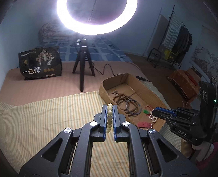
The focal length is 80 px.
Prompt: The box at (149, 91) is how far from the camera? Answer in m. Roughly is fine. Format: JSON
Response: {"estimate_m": 0.33}

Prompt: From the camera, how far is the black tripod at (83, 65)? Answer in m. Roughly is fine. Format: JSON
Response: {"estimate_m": 0.30}

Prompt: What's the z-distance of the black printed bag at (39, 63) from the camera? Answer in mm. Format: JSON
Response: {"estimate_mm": 274}

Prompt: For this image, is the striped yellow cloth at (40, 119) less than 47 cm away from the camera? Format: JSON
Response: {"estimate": true}

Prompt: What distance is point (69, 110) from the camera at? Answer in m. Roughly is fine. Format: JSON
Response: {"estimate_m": 0.25}

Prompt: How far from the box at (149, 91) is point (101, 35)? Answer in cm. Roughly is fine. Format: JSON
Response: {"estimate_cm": 143}

